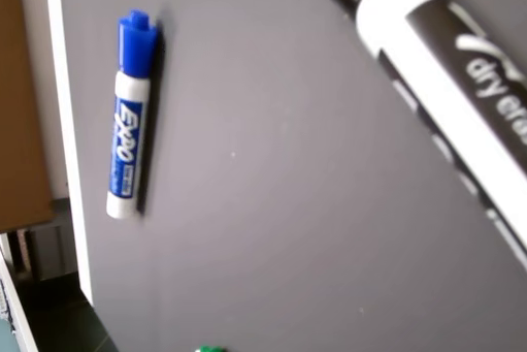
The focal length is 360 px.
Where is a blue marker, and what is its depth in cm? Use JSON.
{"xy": [137, 37], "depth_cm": 16.0}
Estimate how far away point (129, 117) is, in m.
0.19
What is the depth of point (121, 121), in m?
0.19
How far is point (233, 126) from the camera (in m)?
0.14
